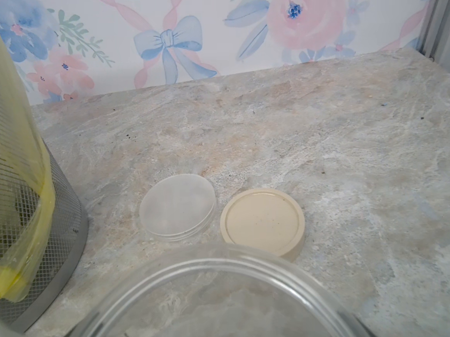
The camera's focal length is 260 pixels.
Is the width of the tan lid above 1.4 in?
yes

